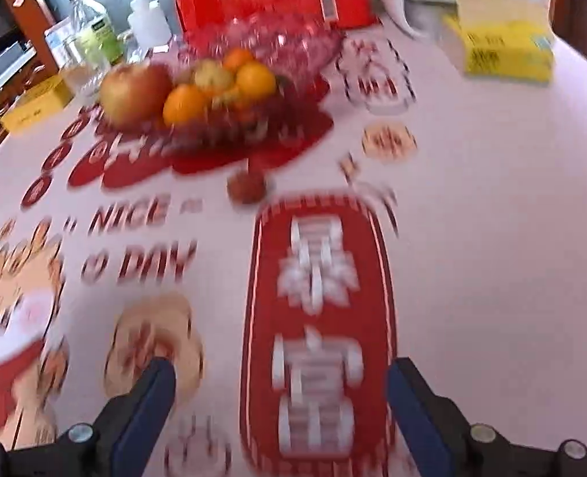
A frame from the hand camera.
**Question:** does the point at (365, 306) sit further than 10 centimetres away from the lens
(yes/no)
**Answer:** yes

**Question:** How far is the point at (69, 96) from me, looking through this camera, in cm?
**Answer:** It's roughly 54.0 centimetres from the lens.

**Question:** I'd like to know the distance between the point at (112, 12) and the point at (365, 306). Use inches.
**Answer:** The distance is about 27.1 inches.

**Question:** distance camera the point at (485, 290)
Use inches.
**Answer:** Estimated at 8.2 inches.

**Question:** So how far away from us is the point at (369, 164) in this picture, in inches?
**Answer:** 11.4 inches, roughly.

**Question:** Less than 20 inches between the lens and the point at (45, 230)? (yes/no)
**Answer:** yes

